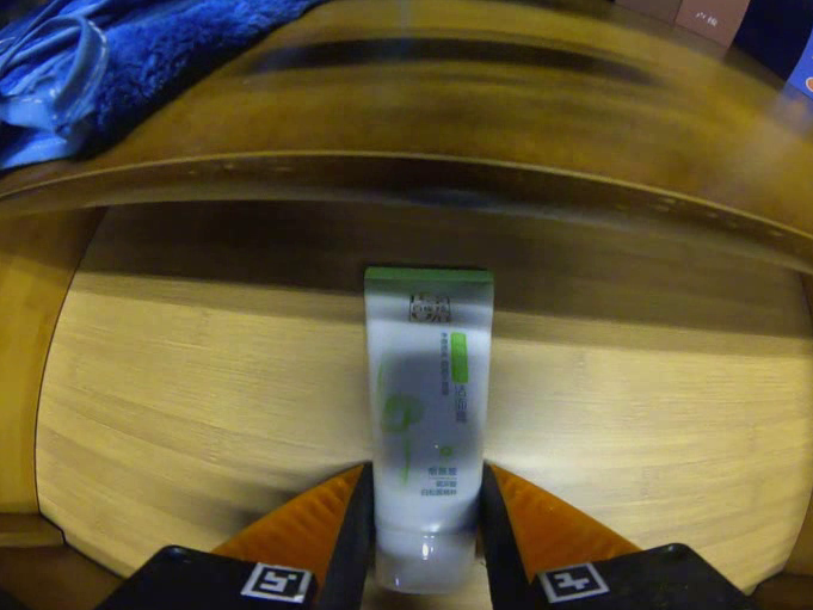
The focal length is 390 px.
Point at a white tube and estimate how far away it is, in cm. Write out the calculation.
Location: (427, 303)
Opposite edges: (373, 430), (482, 430)
Size in pixels = 482 - 373 = 109 px
True size ≈ 3.7 cm
Distance from the camera = focal length × true size / size in pixels = 390 × 3.7 / 109 = 13.2 cm
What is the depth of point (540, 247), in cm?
18.8
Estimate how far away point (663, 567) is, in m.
0.05
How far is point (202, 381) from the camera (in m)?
0.17
